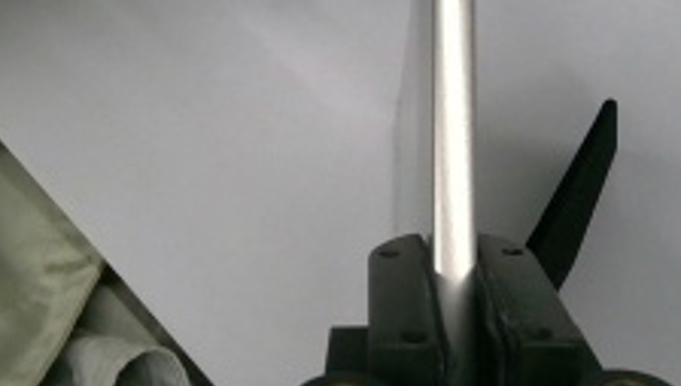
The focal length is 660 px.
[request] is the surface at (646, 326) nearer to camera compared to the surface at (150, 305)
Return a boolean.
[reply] true
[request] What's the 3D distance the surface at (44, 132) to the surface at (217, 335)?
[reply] It comes to 12.0 cm.
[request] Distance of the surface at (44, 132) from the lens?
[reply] The surface at (44, 132) sits about 29.7 cm away.
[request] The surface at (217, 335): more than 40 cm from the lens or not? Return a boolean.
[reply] false
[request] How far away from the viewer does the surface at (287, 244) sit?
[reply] 26.1 cm.
